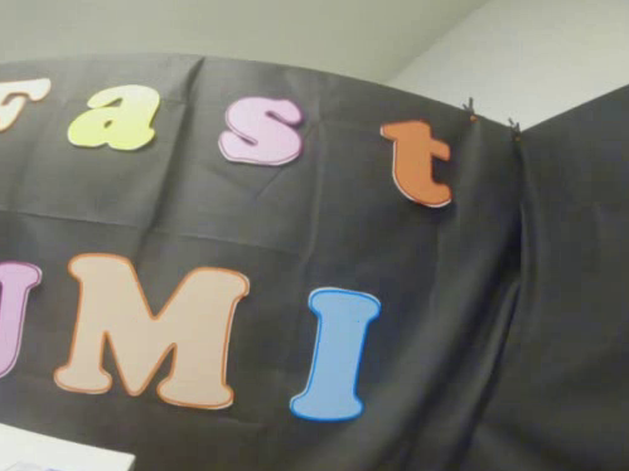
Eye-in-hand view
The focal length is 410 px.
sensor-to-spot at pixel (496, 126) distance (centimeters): 115.9
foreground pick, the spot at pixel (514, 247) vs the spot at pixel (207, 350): spot at pixel (207, 350)
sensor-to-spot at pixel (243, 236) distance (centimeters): 86.2
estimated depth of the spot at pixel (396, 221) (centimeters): 96.1
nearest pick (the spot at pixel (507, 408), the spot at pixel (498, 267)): spot at pixel (507, 408)
